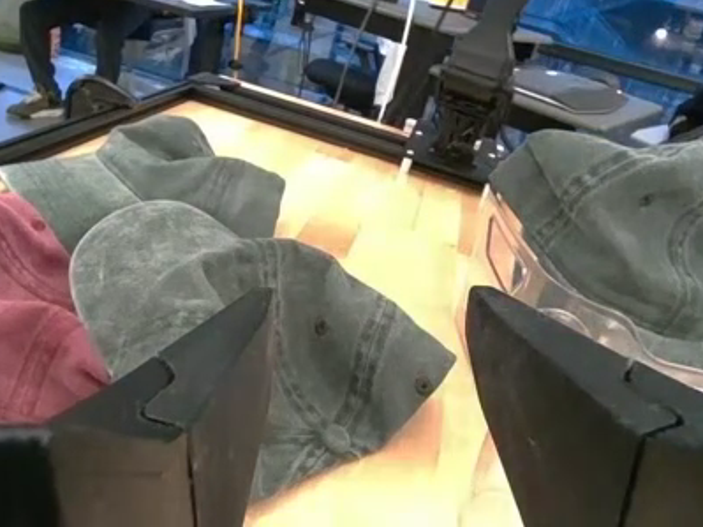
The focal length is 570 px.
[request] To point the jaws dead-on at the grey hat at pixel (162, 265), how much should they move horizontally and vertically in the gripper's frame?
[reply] 82mm to the left and 65mm down
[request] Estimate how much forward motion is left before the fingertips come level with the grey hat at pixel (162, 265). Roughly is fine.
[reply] about 163mm
